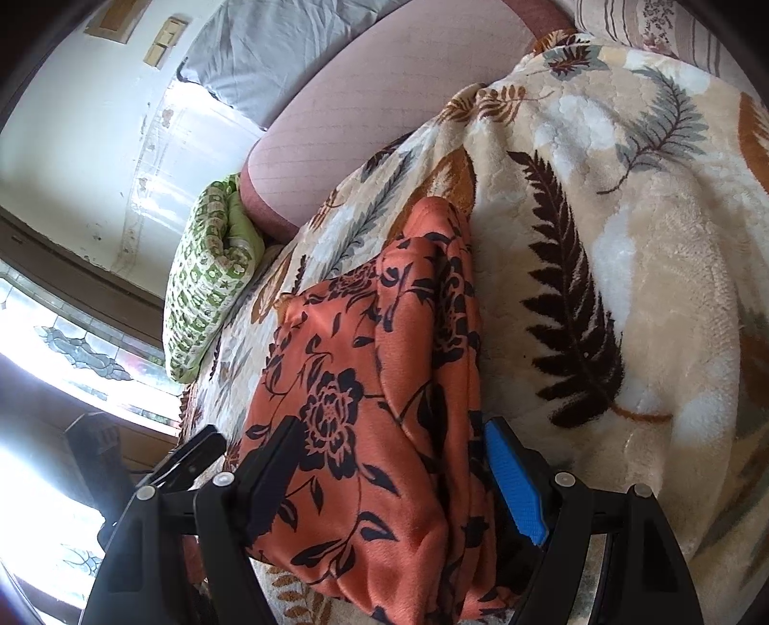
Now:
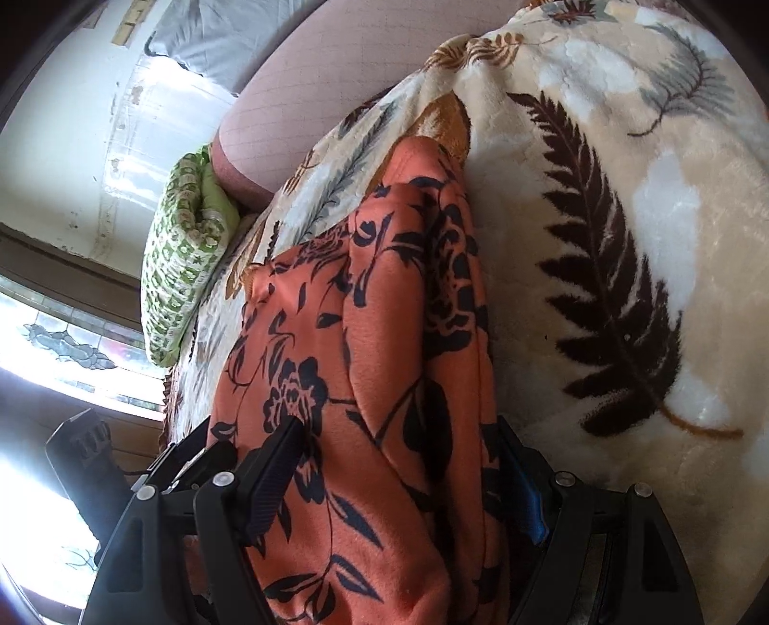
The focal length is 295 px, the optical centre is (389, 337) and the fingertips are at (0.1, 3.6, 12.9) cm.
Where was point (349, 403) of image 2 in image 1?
[380, 397]
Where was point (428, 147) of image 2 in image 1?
[440, 207]
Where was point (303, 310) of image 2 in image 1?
[338, 334]
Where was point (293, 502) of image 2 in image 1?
[326, 481]
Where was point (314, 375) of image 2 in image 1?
[352, 380]
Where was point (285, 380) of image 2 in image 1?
[324, 388]
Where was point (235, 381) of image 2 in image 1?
[272, 391]
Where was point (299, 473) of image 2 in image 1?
[332, 458]
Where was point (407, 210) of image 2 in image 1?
[423, 261]
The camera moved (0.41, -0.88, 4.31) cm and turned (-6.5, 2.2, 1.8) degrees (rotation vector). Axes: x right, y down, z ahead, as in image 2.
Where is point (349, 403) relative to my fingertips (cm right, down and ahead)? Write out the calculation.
Same point in image 1: (380, 397)
Lens distortion: small
Without the rotation = (380, 397) rotated by (6.5, -2.2, -1.8) degrees = (370, 363)
Shift in y = 363 − 403 = -40 px
Pixels from centre = 363 − 337 = 26 px
Depth = (focal length × move down − pixels from centre × move ahead) / shift = (295 × (-0.88) − 26 × 4.31) / (-40) = (-259.6 − 112.06) / (-40) = -371.66 / (-40) = 9.3 cm
Right of the camera = (x − centre x) × depth / focal length = (349 − 389) × 9.3 / 295 = -1.3 cm
Down from the camera = (y − centre y) × depth / focal length = (403 − 337) × 9.3 / 295 = 2.1 cm
From the fingertips = (right, down, depth) − fingertips = (-1.3, 2.1, 9.3) − (0.1, 3.6, 12.9) = (-1.4, -1.5, -3.6) cm
Would the fingertips close on that exact spot? no
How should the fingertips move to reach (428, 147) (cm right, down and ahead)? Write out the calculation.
Same point in image 1: (440, 207)
Lens distortion: too large to triangulate
Depth ≈ 13.7 cm
Right of the camera ≈ 2.2 cm
Down from the camera ≈ -10.5 cm
From the fingertips = (right, down, depth) − fingertips = (2.2, -10.5, 13.7) − (0.1, 3.6, 12.9) = (2.1, -14.1, 0.8) cm
Would the fingertips close on that exact spot? no
